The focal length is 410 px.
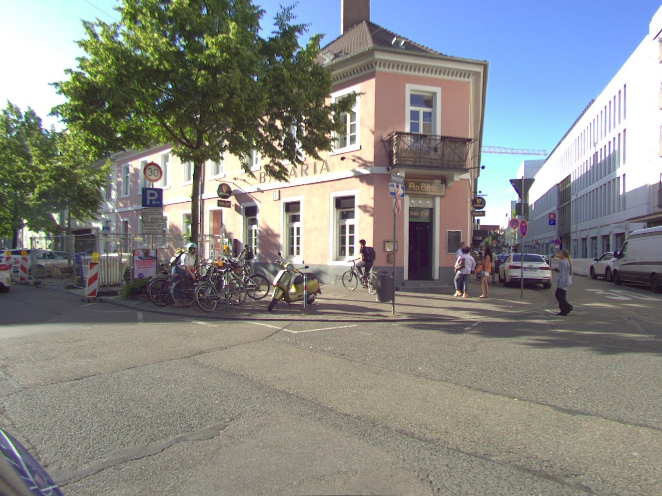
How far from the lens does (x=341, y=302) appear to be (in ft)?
37.9

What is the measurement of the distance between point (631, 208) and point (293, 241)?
1071 inches

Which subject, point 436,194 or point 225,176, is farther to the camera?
point 225,176

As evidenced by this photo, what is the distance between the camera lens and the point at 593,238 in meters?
41.1

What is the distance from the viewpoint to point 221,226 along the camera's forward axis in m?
23.1

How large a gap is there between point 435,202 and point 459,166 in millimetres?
1568

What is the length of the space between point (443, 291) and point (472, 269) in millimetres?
1840

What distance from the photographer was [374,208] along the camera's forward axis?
1482 centimetres

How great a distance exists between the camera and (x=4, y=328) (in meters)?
7.62

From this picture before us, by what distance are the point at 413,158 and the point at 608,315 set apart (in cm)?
756

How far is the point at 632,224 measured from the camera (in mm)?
30393

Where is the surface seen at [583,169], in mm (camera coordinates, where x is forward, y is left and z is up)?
(43859, -27346, 8262)

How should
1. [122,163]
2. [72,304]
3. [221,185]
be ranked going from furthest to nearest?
[122,163], [221,185], [72,304]

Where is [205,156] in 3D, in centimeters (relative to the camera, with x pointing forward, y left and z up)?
(1142, 344, 243)

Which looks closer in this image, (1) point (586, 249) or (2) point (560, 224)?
(1) point (586, 249)

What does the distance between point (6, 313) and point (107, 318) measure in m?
2.75

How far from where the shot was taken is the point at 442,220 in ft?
50.6

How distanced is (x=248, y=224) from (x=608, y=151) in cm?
3309

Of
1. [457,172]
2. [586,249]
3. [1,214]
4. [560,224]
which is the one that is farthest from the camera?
[560,224]

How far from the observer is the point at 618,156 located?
33203 millimetres

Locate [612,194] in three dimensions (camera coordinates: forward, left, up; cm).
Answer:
(3456, -2402, 446)

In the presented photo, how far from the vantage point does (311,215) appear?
55.6ft

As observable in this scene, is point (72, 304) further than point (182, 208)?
No
